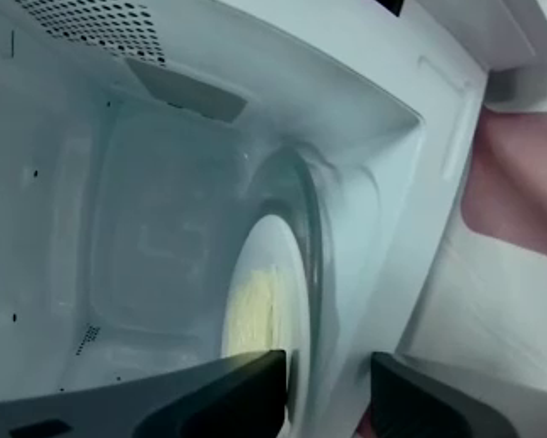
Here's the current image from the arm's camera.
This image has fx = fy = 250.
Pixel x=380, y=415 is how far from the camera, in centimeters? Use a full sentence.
From where the picture was taken, pixel x=380, y=415 is about 8.0 cm away.
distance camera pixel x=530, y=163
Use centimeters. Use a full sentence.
The distance from the camera to pixel x=530, y=163 is 7.1 cm.
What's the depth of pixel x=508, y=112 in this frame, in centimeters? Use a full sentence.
In this image, the depth of pixel x=508, y=112 is roughly 8.3 cm.
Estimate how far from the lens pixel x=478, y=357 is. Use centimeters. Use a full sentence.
Along the camera's viewing axis, pixel x=478, y=357 is 7.6 cm out.
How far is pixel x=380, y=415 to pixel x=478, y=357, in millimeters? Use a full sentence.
From pixel x=380, y=415 to pixel x=478, y=357 it is 48 mm.
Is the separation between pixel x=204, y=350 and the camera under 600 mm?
Yes.
